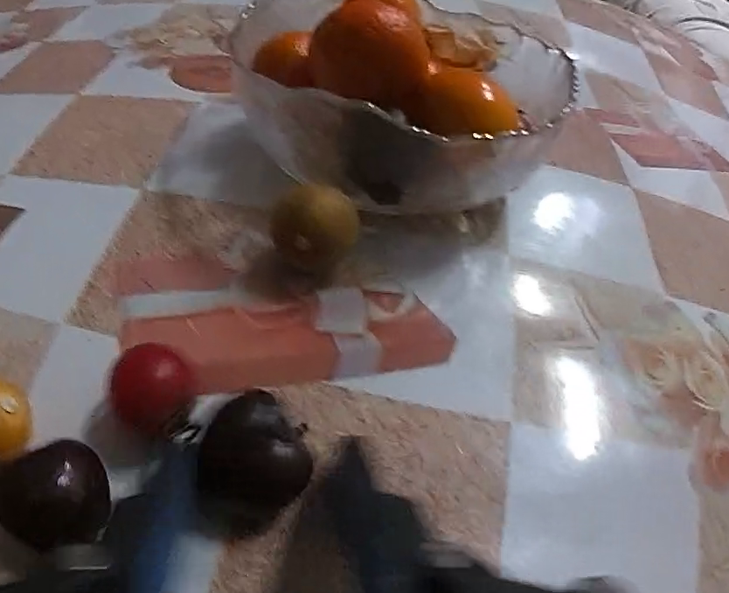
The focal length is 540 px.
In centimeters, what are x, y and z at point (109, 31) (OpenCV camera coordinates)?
(-14.5, -16.4, 26.9)

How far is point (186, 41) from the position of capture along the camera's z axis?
10.28 inches

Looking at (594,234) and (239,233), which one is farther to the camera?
(594,234)

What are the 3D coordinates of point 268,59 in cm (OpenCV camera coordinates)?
(-3.0, -8.3, 17.3)

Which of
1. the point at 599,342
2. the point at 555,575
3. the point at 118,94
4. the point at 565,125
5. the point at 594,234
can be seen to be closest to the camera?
the point at 555,575

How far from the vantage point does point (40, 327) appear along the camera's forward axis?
0.139 meters

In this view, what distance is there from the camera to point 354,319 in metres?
0.156

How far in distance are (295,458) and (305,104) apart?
9.1 cm

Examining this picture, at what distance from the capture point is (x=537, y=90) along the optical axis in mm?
180

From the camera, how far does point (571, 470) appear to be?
13.4cm

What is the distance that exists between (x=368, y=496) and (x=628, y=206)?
17.9 centimetres

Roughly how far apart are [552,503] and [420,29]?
14.5cm

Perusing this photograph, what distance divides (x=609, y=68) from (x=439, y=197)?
23.1 centimetres

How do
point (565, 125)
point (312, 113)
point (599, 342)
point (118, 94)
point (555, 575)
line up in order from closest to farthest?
point (555, 575)
point (312, 113)
point (599, 342)
point (118, 94)
point (565, 125)

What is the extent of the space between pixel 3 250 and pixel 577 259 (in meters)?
0.205

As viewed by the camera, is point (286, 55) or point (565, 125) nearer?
point (286, 55)

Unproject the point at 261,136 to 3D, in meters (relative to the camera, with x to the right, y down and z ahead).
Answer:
(-0.032, -0.053, 0.169)

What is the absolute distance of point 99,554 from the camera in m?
0.071

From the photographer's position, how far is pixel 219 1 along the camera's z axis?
300 millimetres

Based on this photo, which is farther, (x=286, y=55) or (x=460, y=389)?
(x=286, y=55)

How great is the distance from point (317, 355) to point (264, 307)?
22 millimetres

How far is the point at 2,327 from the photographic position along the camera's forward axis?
0.137 meters

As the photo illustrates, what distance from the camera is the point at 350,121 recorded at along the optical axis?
0.138m
